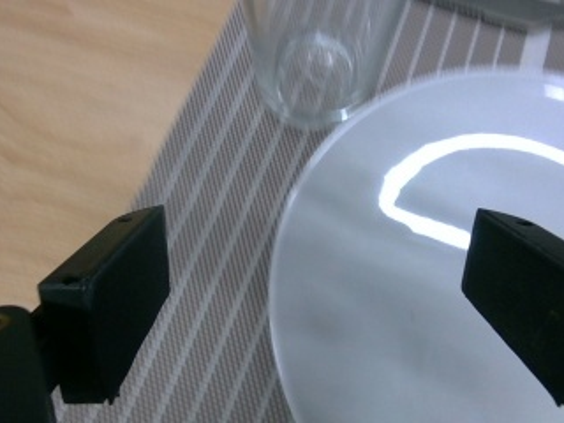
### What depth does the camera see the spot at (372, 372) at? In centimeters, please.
15.2 centimeters.

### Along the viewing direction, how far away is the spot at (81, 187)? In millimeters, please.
182 millimeters.

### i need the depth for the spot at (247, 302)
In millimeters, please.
166 millimeters.

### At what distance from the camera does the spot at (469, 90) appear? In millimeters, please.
173 millimeters.

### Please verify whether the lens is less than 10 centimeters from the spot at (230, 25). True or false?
False.

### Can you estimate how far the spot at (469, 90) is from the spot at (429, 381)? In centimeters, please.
12.7 centimeters.

